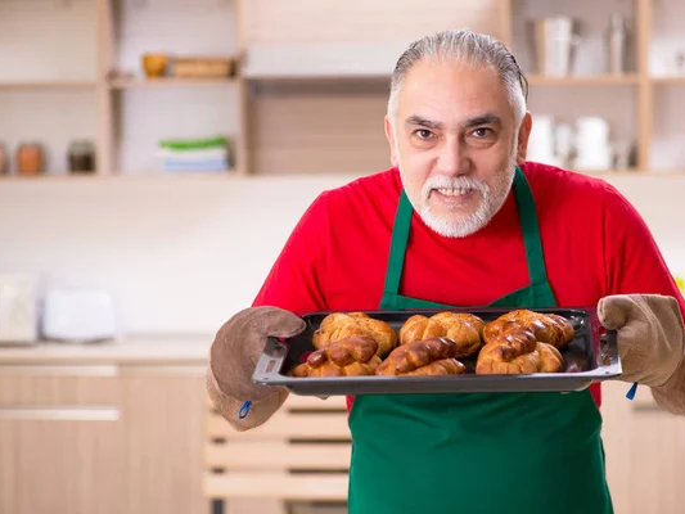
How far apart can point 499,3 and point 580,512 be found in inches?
106

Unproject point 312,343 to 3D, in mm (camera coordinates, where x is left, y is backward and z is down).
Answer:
(43, -1541, 128)

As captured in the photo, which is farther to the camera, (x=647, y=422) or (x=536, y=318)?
(x=647, y=422)

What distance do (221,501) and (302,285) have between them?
190 cm

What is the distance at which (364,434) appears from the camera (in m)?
1.71

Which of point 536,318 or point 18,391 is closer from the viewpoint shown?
point 536,318

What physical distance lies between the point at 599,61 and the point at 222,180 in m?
1.58

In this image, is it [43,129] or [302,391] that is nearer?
[302,391]

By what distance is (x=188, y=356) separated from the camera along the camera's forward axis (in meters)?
3.77

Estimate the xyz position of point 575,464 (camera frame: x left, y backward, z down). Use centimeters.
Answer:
(-37, -165, 33)

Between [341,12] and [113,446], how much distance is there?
183cm

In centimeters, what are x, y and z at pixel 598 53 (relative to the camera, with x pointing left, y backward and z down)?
(-102, -416, -81)

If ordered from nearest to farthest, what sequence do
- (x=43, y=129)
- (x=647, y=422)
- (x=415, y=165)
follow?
(x=415, y=165), (x=647, y=422), (x=43, y=129)

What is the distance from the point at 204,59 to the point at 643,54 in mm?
1638

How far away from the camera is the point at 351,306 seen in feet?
5.75

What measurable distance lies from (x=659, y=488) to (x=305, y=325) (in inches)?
99.7

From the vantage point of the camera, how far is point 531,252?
1.69m

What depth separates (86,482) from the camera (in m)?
3.82

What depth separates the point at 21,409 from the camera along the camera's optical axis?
12.6 feet

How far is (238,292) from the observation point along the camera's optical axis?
4.39 m

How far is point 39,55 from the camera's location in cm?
433

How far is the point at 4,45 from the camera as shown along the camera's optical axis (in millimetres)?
4338

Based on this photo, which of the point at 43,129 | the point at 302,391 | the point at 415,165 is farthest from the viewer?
the point at 43,129
